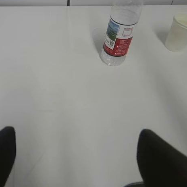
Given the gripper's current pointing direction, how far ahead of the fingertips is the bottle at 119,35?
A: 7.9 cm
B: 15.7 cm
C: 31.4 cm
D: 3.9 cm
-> C: 31.4 cm
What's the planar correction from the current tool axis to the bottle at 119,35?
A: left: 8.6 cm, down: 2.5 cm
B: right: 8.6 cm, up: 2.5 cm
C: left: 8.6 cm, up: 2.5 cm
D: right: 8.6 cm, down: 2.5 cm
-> B: right: 8.6 cm, up: 2.5 cm
